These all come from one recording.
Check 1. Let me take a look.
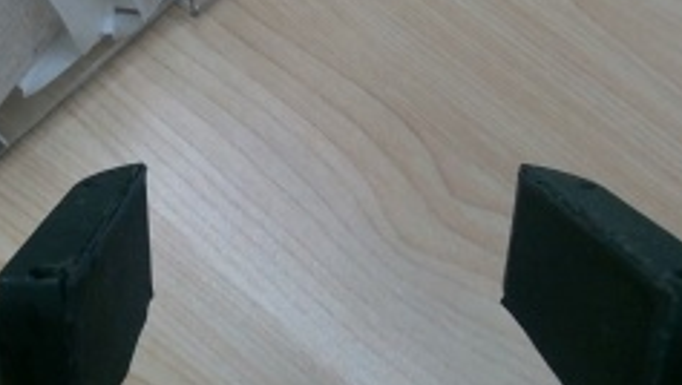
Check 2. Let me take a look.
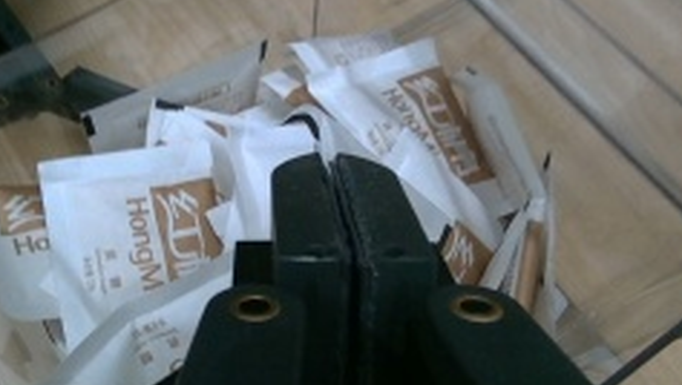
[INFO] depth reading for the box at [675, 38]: 0.299 m.
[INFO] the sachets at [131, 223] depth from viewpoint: 0.171 m.
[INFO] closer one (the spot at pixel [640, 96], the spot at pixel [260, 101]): The spot at pixel [640, 96].
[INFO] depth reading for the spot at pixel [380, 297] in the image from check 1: 0.203 m.
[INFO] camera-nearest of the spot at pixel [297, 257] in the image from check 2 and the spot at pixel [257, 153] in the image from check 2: The spot at pixel [297, 257] in the image from check 2.
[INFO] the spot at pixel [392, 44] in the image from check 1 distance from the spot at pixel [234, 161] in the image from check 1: 0.078 m.
